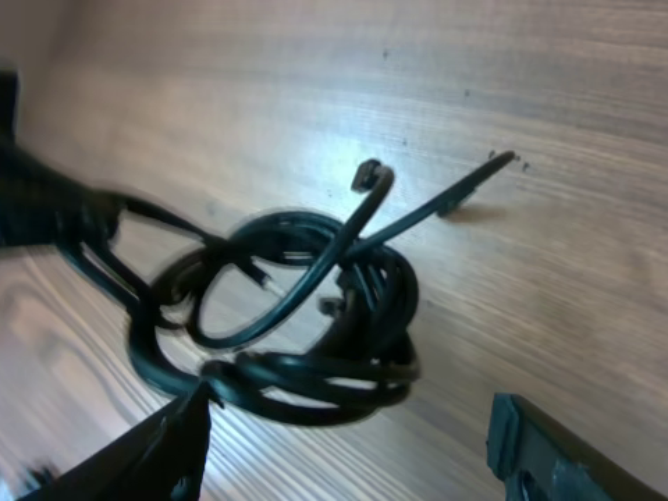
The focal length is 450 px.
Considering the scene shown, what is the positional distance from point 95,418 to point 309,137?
377 mm

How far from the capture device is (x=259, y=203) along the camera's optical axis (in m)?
0.44

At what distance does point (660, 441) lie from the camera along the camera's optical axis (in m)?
0.25

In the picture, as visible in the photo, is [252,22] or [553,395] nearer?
[553,395]

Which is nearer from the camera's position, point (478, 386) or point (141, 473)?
point (141, 473)

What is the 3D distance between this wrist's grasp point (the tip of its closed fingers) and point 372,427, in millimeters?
261

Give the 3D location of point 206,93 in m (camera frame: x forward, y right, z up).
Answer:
(0.517, -0.143, 0.177)

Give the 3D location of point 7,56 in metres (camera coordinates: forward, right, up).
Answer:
(0.689, -0.484, 0.289)

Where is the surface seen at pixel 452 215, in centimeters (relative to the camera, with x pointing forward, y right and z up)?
(33.8, 9.1, 2.7)

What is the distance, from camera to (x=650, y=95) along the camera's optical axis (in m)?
0.28

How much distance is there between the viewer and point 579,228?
0.954 feet

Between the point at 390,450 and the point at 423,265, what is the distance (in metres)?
0.14

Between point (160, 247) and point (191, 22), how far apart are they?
0.28 metres

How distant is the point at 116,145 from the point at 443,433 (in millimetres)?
519

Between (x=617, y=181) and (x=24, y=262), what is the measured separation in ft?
2.33

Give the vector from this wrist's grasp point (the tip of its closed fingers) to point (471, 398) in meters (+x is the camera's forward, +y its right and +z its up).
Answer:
(0.210, 0.090, -0.067)

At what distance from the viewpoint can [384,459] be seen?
32.6 cm

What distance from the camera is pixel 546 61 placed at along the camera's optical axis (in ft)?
1.07

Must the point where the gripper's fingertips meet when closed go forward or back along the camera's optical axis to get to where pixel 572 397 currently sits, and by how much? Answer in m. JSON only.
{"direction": "forward", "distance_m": 0.178}

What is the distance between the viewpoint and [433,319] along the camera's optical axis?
0.33 m

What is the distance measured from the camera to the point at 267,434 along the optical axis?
381 millimetres

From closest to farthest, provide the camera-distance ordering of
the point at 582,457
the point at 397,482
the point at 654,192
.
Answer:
the point at 582,457
the point at 654,192
the point at 397,482

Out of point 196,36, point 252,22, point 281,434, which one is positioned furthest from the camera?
point 196,36

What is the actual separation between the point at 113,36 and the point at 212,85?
0.25 meters

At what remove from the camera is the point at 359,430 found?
13.40 inches

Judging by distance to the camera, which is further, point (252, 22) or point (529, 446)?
point (252, 22)

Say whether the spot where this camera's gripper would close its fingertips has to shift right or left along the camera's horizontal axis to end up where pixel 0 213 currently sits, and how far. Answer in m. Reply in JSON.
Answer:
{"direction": "left", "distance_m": 0.107}
